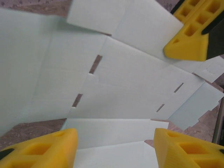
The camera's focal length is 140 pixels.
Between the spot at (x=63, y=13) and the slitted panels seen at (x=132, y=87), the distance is 18.6in.
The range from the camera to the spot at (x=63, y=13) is 19.4in.
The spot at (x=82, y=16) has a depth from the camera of 3.2in.
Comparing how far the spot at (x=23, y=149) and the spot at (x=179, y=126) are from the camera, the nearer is the spot at (x=23, y=149).
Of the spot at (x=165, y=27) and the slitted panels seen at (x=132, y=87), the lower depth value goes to the spot at (x=165, y=27).
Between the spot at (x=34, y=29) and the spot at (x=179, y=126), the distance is 10.4in.
